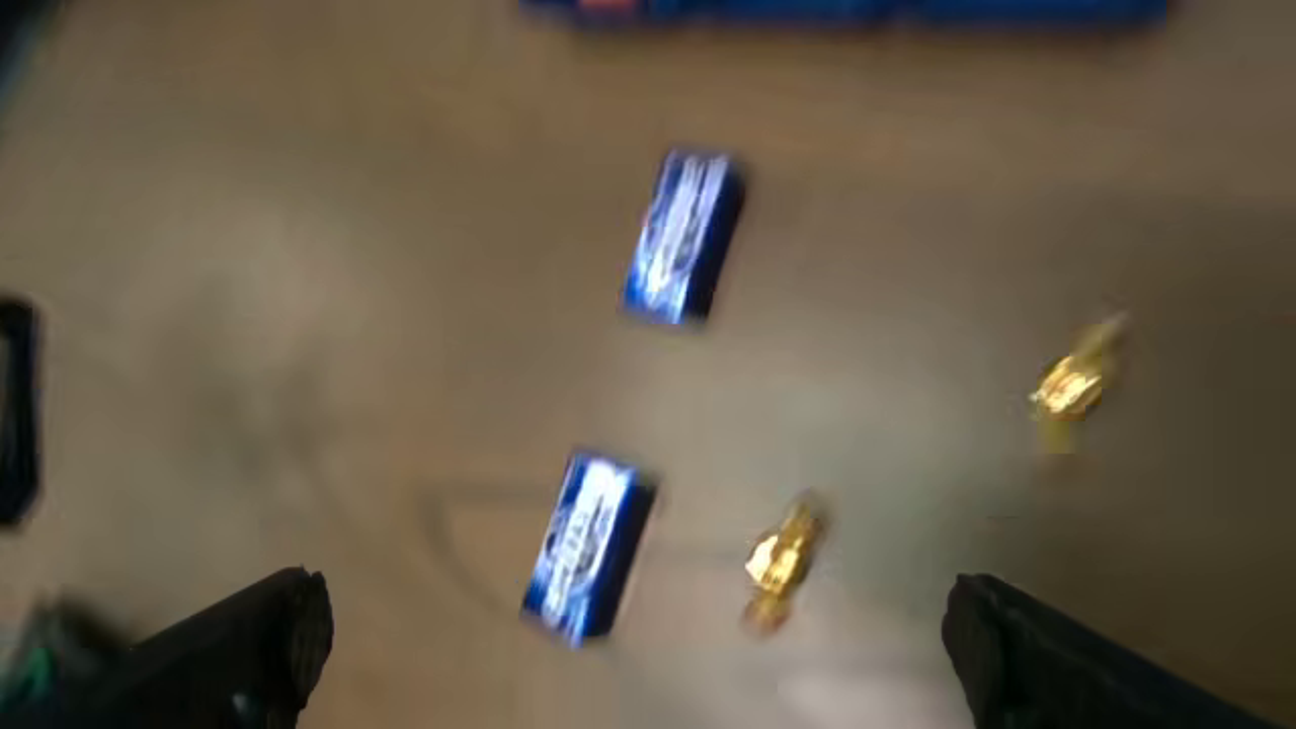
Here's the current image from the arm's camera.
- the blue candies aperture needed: 4.2 centimeters.
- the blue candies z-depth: 28.4 centimeters.
